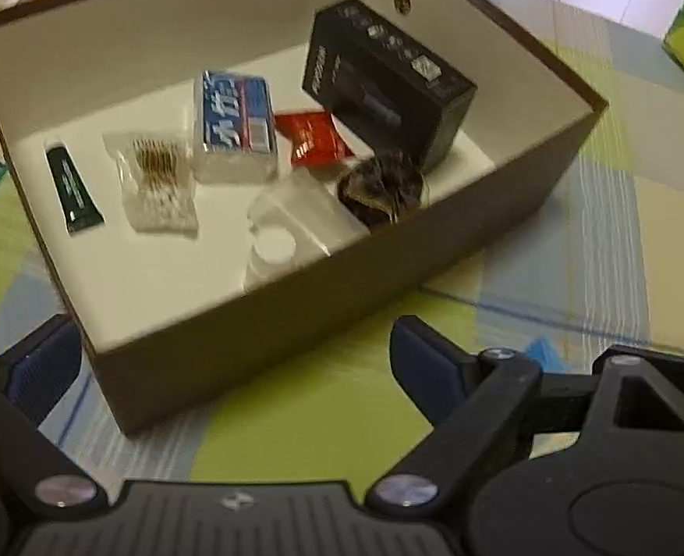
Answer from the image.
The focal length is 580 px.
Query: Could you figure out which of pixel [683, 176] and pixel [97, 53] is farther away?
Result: Pixel [683, 176].
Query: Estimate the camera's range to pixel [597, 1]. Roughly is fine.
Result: 1.16 m.
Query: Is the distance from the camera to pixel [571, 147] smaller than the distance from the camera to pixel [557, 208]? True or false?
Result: True
